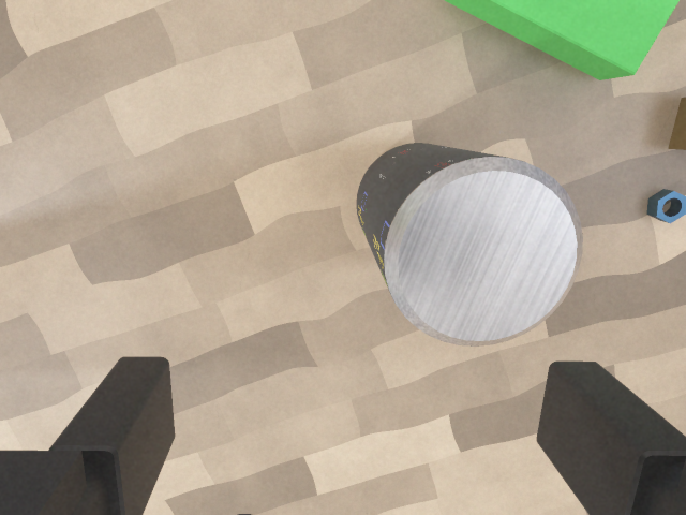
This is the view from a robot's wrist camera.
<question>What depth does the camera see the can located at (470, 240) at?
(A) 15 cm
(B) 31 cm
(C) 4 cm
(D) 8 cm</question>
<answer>(A)</answer>
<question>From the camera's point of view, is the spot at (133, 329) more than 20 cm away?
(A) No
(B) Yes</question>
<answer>(B)</answer>
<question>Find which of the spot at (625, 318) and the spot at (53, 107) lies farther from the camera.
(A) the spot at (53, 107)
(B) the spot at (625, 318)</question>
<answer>(B)</answer>
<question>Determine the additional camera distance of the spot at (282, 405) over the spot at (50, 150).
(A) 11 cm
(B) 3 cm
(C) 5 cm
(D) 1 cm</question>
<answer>(C)</answer>
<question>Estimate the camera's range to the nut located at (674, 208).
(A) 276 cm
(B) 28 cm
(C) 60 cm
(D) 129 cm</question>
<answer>(B)</answer>
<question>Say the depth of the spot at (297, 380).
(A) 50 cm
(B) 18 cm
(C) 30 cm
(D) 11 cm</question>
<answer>(C)</answer>
